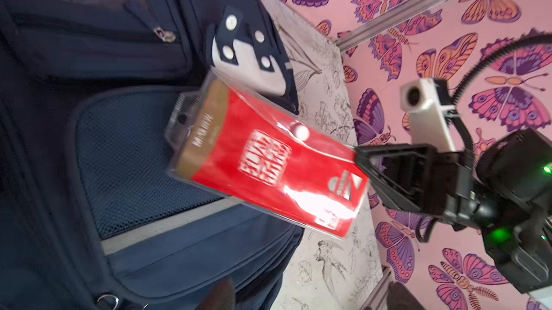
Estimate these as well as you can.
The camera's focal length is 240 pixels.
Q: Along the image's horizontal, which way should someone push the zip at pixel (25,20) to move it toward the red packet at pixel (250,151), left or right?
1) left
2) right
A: 2) right
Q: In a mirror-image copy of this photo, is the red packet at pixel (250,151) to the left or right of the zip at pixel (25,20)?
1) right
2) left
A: 2) left
